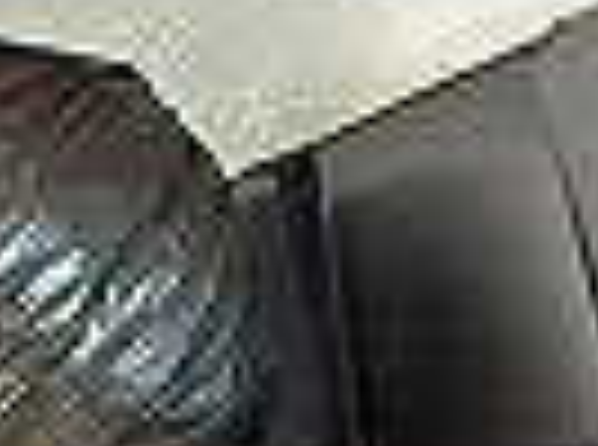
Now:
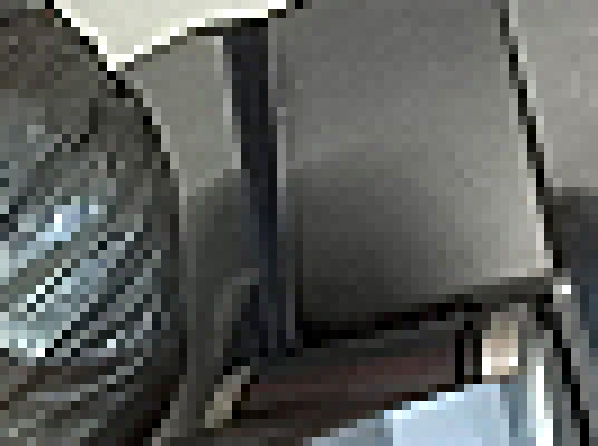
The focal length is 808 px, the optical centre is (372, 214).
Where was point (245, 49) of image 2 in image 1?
[297, 185]
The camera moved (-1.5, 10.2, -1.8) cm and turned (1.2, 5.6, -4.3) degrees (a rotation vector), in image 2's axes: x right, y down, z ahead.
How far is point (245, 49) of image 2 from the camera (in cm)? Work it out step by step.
Same point in image 1: (297, 185)
Lens distortion: small
Corrected for the turn = (297, 185) rotated by (-1.2, -5.6, 4.3) degrees = (218, 193)
Shift in y = 193 - 49 = 144 px
Pixels from centre = 193 - 214 = -21 px
Depth = (focal length · move down - pixels from centre · move ahead) / shift = (808 · 10.2 - (-21) · (-1.8)) / 144 = (8241.6 - 37.8) / 144 = 8203.8 / 144 = 57.0 cm
